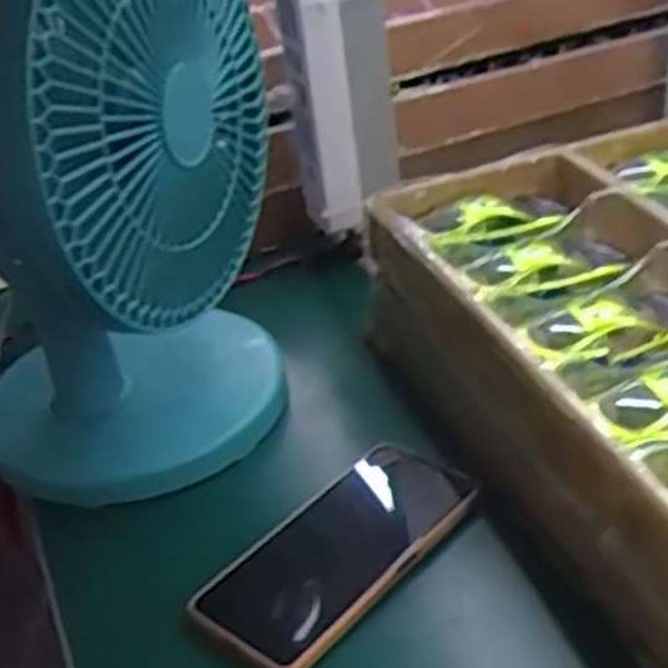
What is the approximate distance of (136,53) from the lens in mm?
498

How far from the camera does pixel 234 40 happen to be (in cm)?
59.1

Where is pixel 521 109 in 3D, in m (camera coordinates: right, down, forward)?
(0.169, -0.202, 0.887)

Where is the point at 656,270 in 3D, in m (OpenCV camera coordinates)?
(0.196, -0.039, 0.585)

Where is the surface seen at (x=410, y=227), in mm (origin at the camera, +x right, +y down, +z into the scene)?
(49, -67, 623)

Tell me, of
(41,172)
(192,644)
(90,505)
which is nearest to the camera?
(41,172)

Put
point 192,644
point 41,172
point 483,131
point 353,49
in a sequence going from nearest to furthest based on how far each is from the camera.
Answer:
point 41,172 → point 192,644 → point 353,49 → point 483,131

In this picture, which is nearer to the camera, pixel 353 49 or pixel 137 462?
pixel 137 462

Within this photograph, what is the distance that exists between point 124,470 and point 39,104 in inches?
9.25

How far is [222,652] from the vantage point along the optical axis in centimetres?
48.3

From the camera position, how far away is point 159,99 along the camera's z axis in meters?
0.520

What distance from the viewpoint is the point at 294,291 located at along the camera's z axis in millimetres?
799

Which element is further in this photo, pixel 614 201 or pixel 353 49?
pixel 353 49

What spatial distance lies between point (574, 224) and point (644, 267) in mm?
78

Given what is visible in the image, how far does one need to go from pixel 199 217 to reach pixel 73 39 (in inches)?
5.49

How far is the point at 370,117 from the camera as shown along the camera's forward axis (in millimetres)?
789

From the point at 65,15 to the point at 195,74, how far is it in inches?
4.43

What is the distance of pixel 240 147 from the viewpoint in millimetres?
597

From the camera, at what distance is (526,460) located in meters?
0.523

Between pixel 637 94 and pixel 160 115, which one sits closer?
pixel 160 115

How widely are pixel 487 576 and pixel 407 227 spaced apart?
0.229m

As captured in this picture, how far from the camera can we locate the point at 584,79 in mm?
893

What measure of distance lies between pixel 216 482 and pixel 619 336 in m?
0.260
